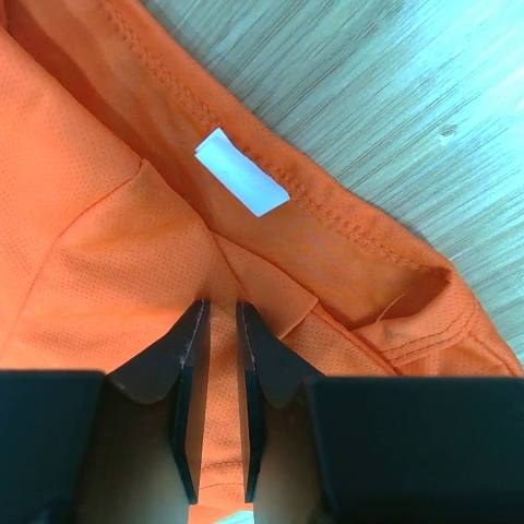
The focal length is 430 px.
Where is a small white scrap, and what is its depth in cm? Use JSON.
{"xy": [240, 175], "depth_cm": 13.2}
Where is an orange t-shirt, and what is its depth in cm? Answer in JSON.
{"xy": [56, 224], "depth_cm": 16.2}
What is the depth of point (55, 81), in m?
0.134
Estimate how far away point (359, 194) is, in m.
0.124
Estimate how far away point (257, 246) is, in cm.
15.0
